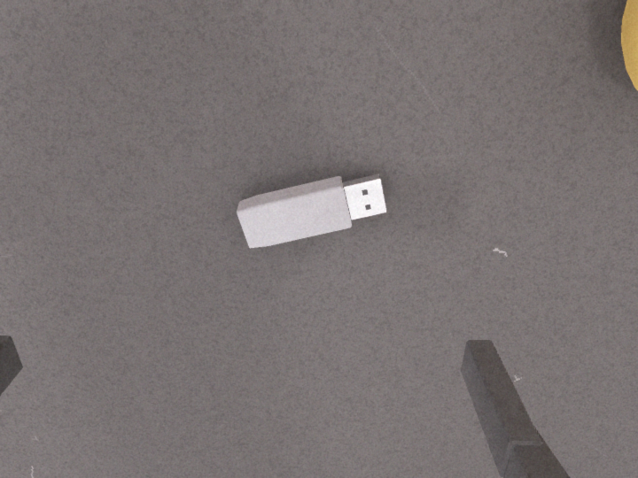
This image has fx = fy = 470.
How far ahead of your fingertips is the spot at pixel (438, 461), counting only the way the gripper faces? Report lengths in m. 0.06m
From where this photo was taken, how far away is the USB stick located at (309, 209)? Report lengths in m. 0.15m
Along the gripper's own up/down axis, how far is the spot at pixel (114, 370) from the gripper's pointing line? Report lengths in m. down by 0.06m
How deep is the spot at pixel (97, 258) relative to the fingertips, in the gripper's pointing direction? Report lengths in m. 0.06m
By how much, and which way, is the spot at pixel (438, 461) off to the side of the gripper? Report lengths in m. right by 0.07m
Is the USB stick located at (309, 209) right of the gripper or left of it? right
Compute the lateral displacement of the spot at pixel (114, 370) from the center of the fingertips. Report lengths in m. left by 0.07m
